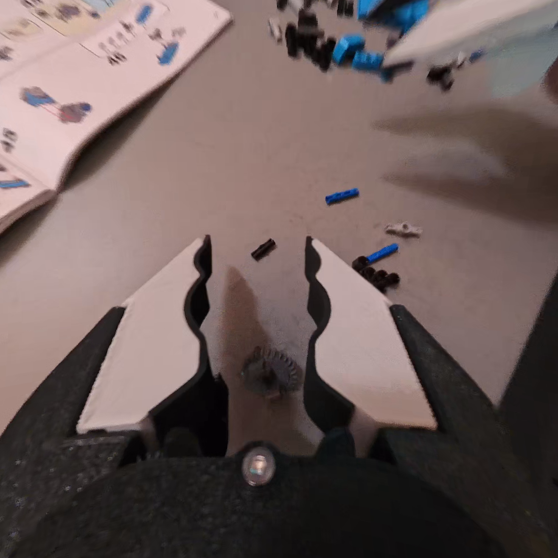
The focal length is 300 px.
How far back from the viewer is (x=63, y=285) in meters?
0.16

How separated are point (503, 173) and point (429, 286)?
0.396ft

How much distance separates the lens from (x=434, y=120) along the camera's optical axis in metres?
0.24

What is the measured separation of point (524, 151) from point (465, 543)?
30.4 cm

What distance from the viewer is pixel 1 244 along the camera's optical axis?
0.509ft

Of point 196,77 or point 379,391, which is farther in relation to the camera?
point 196,77

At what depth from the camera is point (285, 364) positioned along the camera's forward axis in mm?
156

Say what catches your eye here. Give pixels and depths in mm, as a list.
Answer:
- grey gear (271,371): 154 mm
- open instruction booklet (29,70): 165 mm
- grey table (222,126): 201 mm
- small black pin (263,249): 183 mm

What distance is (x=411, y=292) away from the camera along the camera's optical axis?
7.99 inches

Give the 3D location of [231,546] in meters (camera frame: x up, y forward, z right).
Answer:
(-0.038, 0.044, -0.007)

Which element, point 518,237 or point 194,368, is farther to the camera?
point 518,237

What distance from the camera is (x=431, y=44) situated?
0.13 metres

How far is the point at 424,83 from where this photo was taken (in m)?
0.25

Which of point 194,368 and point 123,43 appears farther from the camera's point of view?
point 123,43

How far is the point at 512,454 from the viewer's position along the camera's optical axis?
0.06m

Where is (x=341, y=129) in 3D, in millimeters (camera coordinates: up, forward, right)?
(108, 221, 45)

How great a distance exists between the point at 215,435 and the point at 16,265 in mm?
138

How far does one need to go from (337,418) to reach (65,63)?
239 mm
